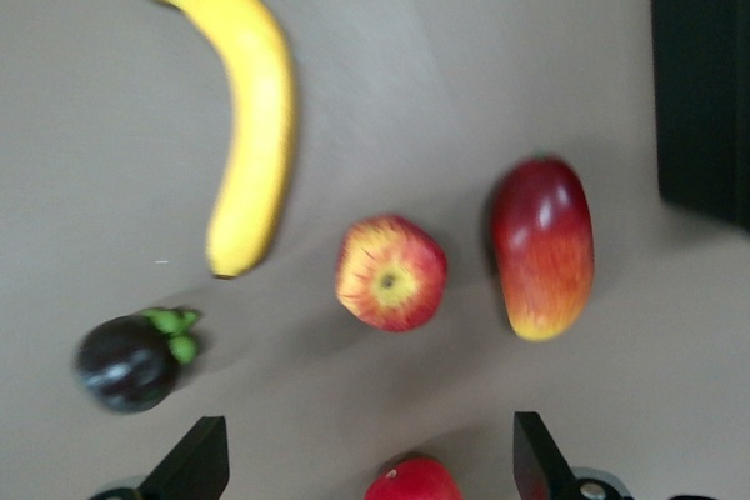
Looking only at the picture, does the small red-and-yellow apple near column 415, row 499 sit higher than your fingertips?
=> no
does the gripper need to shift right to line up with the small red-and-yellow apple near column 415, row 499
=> yes
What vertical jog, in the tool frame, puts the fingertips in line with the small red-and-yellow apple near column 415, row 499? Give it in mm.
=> 123 mm down
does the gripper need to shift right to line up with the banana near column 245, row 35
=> no
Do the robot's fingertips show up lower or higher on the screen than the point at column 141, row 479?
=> higher
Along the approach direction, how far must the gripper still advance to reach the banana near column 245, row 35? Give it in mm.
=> 121 mm
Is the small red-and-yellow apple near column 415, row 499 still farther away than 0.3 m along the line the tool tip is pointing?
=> no
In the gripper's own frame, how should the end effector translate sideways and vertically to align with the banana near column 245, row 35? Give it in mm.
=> 79 mm left, 168 mm up
